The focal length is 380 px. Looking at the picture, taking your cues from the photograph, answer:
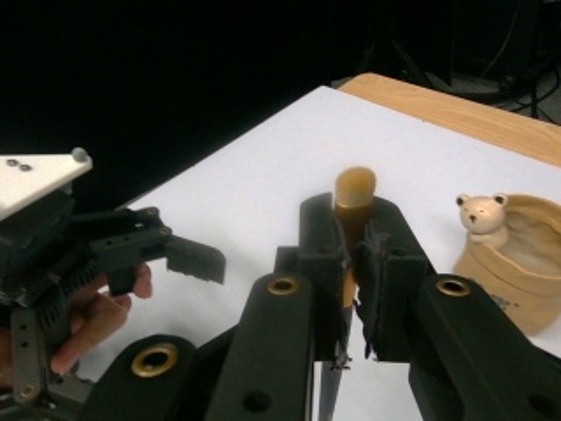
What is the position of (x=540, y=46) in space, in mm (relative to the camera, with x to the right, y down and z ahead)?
(995, -627, 1377)

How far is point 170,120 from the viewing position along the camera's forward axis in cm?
109.3

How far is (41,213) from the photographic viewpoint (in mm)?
201

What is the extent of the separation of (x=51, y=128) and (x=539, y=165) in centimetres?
93.8

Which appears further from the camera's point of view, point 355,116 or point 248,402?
point 355,116

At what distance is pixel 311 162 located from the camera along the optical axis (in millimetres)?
483

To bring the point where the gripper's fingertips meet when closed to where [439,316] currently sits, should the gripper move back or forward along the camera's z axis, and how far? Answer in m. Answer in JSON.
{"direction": "back", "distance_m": 0.050}

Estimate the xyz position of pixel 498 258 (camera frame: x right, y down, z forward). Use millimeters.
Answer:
(144, 32, 240)

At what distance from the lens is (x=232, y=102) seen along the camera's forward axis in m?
1.221

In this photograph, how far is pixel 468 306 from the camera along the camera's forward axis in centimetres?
6.2

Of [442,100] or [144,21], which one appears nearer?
[442,100]

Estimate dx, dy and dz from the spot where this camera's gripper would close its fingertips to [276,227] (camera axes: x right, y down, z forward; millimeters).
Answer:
(-21, 10, 309)

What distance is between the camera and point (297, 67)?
135.3 cm

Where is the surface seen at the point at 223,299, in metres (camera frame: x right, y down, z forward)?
(-0.054, 0.085, 0.370)

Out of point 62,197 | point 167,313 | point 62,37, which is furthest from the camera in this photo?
point 62,37

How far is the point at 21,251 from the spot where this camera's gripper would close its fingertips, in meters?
0.166

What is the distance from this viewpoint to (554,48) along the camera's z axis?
139.9 centimetres

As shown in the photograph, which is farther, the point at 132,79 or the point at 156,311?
the point at 132,79

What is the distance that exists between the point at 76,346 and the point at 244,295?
6.78 inches

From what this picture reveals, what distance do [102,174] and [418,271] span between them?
105.8 cm

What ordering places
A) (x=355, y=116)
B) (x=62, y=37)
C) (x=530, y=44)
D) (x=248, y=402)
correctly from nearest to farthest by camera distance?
(x=248, y=402)
(x=355, y=116)
(x=62, y=37)
(x=530, y=44)

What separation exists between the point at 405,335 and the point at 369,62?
5.160 ft

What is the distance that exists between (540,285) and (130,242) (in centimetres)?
25.6

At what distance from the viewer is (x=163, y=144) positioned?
3.615ft

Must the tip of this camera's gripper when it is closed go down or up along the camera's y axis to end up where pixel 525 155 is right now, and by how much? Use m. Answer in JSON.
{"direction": "up", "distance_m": 0.073}

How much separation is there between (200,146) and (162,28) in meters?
0.340

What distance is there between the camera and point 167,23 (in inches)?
38.91
